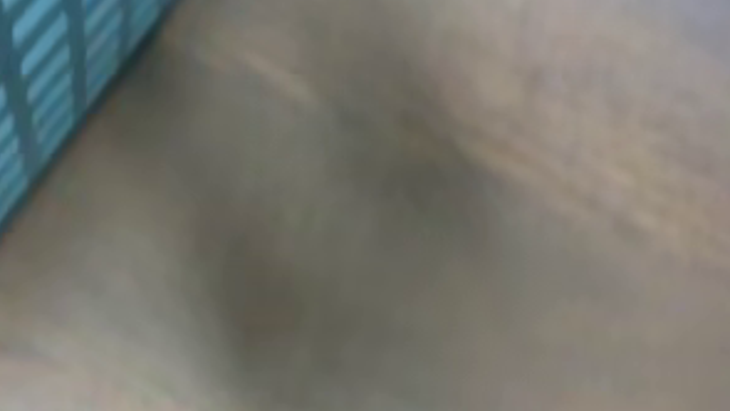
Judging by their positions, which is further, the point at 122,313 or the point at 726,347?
the point at 726,347

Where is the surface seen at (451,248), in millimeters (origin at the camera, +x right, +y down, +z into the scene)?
(44, 23, 433)

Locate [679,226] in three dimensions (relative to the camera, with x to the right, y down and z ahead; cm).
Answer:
(16.9, 1.1, 46.7)

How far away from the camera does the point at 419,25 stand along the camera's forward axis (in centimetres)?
47.7

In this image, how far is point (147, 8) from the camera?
37.3 cm

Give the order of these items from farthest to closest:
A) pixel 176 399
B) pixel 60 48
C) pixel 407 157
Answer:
pixel 407 157 → pixel 176 399 → pixel 60 48

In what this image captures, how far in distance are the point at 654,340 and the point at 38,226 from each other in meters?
0.322

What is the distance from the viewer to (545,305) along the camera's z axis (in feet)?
1.422

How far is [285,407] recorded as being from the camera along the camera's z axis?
38.7cm

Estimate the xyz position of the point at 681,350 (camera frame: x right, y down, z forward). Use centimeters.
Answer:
(16.1, 7.5, 44.1)

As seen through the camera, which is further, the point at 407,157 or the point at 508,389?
the point at 407,157

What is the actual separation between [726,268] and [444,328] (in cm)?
16.3

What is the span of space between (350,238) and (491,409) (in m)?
0.109

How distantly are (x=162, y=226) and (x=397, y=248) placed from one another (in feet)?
0.402

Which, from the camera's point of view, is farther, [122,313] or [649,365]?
[649,365]

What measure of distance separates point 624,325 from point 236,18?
267 mm

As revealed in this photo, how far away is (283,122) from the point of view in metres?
0.438

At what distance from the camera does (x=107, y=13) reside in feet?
1.049

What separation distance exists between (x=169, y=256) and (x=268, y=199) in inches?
2.36

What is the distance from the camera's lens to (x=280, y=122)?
43.7 centimetres

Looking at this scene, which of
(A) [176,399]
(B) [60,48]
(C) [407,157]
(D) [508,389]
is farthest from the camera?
(C) [407,157]

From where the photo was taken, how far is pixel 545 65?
486mm

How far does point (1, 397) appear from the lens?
1.176ft
